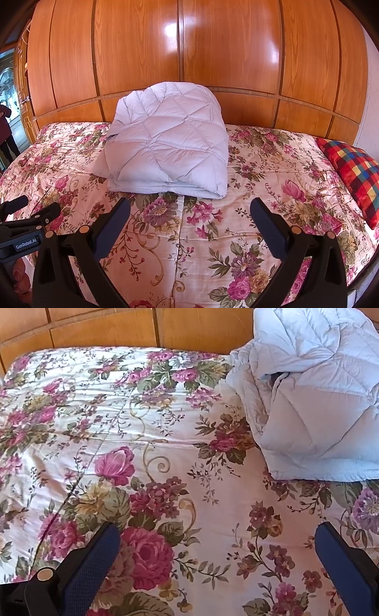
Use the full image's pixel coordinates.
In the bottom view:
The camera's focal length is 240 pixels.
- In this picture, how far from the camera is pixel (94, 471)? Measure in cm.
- approximately 29.8 cm
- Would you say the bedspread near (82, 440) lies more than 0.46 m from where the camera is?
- no
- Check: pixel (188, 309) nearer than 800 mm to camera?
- yes
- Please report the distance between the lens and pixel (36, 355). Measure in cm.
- approximately 59.5 cm
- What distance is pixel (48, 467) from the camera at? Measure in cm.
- approximately 30.9 cm
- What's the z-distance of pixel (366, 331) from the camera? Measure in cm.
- approximately 25.4 cm
